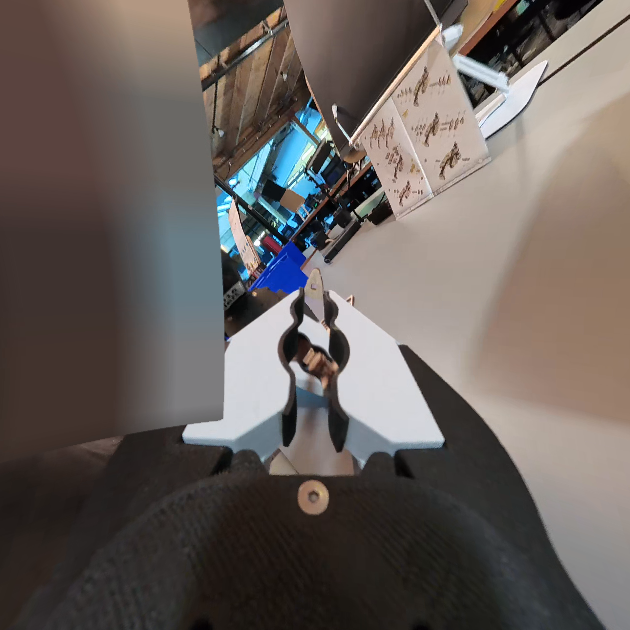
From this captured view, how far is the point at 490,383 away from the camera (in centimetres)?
15.1

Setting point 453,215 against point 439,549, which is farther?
point 453,215

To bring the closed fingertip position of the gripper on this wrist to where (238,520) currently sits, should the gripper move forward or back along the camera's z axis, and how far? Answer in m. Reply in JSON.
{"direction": "back", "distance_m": 0.106}

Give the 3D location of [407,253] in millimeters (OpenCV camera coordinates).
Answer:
(125, -84, 360)

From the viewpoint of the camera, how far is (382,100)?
16.76 inches

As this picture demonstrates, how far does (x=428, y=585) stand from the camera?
0.040m

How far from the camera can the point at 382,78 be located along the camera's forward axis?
41.3cm

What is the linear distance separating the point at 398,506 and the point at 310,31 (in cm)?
71.9

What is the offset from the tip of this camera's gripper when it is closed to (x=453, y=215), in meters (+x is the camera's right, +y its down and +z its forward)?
(0.170, -0.108, 0.172)

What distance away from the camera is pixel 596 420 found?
0.106m

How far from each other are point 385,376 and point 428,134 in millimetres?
438

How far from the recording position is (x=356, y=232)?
715 millimetres

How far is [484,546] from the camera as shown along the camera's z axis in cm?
4.4

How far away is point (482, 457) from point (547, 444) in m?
0.085

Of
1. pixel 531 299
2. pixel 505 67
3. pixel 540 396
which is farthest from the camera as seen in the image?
pixel 505 67

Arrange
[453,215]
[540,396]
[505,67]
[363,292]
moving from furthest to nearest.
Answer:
[505,67] → [363,292] → [453,215] → [540,396]

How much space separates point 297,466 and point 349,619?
0.230m

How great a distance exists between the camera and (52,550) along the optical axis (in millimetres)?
212

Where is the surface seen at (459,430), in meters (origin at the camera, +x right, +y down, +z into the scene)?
(0.036, 0.029, 0.066)

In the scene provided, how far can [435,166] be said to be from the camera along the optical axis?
395 millimetres

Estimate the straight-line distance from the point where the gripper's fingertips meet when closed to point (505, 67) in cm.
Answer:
285.8

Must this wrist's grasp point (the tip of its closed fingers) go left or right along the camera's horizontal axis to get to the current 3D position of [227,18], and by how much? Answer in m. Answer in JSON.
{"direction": "left", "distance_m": 0.870}

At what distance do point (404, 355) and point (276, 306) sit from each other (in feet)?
0.186

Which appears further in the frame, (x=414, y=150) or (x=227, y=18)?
(x=227, y=18)

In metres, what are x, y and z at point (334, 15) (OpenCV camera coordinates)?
(0.033, -0.496, 0.438)

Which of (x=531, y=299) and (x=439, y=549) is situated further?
(x=531, y=299)

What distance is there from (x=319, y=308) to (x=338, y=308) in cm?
42.2
